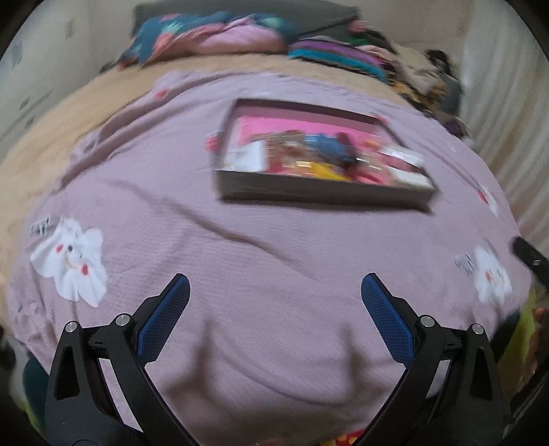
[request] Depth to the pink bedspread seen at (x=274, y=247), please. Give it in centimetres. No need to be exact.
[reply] 20 centimetres
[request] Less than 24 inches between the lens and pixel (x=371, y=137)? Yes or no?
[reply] yes
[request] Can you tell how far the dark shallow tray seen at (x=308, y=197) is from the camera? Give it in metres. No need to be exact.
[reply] 0.23 metres
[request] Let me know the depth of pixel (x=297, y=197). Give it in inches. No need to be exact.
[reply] 9 inches
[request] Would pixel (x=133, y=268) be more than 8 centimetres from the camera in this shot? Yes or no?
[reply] yes
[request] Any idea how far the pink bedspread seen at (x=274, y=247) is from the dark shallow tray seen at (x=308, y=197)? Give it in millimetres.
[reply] 71 millimetres
